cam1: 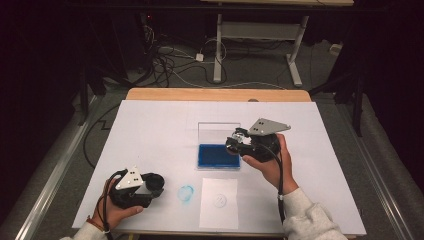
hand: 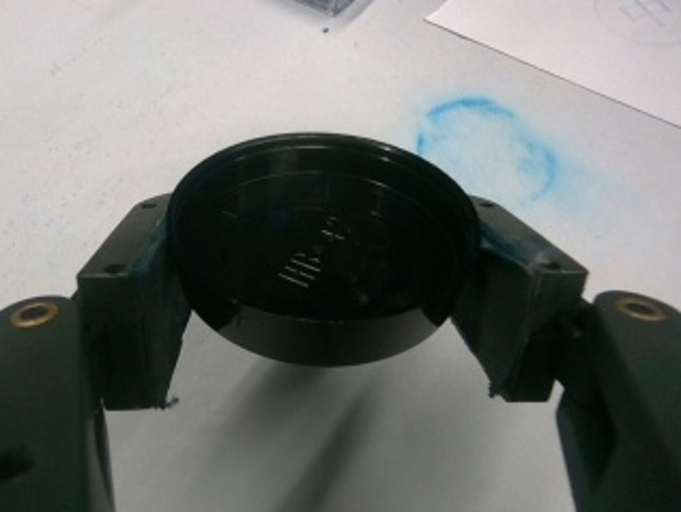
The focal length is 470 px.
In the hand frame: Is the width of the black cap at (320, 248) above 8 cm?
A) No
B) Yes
A
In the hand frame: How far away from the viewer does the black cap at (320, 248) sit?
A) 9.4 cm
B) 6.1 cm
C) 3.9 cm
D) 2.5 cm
A
